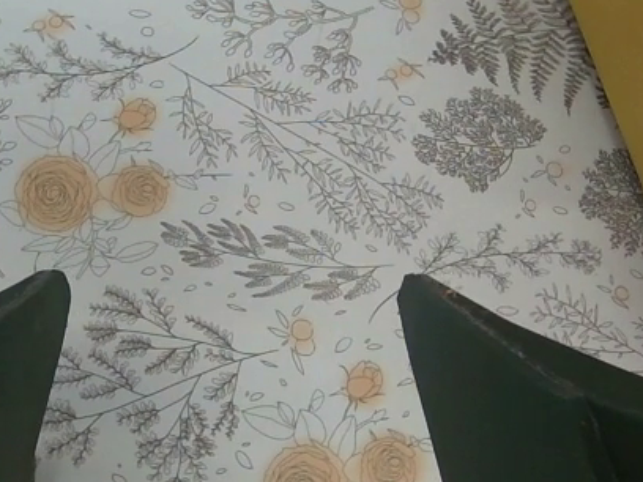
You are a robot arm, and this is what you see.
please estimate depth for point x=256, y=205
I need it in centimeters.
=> Approximately 30.8 cm.
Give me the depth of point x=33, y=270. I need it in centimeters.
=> Estimated at 27.8 cm.
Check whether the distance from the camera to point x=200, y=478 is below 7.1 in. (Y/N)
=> N
